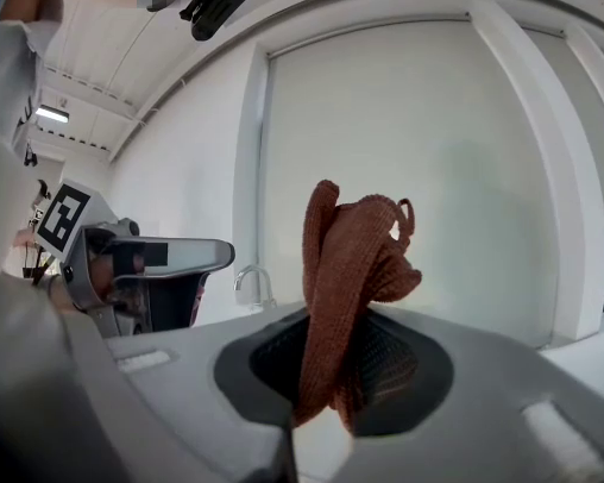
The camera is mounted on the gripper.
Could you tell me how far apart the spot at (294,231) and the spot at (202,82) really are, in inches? Around 64.1 in, point to point.
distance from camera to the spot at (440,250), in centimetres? Close to 61.8 cm.
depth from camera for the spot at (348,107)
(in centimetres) The spot at (348,107) sits about 78.1 cm away.
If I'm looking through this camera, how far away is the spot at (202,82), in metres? I'd estimate 1.178 m.
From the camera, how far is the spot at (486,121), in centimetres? 46.1 cm, roughly.
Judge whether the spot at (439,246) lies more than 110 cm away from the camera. No.
